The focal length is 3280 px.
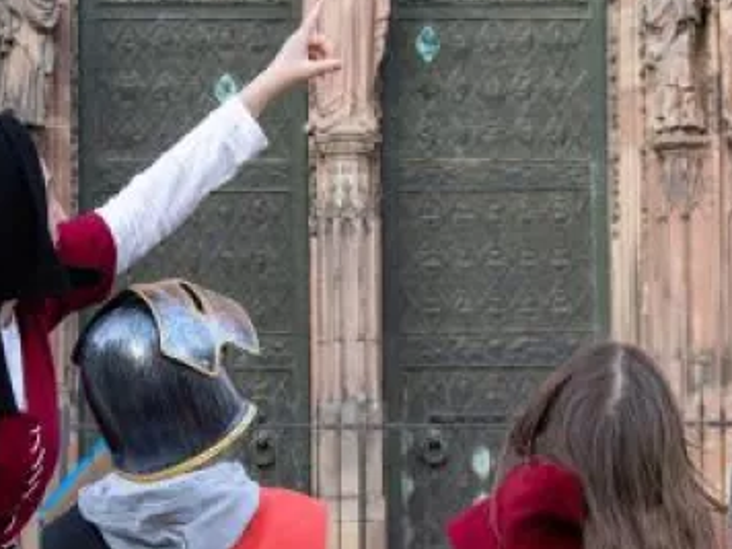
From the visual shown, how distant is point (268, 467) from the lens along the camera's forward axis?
1974cm

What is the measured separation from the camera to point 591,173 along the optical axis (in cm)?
2050

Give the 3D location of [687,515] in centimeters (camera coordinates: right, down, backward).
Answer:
(52, 39, -535)

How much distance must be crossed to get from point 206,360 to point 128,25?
1533cm

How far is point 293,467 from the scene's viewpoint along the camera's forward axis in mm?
19867

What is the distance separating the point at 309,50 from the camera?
608cm

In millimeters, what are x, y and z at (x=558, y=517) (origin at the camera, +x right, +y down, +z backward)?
(319, 403, -5462)

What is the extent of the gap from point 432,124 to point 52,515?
590 inches

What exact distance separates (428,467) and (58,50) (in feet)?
11.1

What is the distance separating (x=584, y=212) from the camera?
20493 millimetres

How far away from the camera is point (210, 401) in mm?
5276

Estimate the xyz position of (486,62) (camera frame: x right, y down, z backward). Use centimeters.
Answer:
(75, -132, -2049)

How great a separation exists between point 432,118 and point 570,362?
49.5 feet

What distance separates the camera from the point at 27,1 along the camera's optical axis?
19.6 metres

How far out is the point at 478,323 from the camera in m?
20.4

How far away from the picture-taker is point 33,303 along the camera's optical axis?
5359 mm

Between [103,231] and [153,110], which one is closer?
[103,231]

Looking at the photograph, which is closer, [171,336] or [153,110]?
[171,336]

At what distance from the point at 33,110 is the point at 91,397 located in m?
14.5

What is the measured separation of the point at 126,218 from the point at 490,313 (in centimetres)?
1469

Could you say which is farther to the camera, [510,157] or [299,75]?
[510,157]
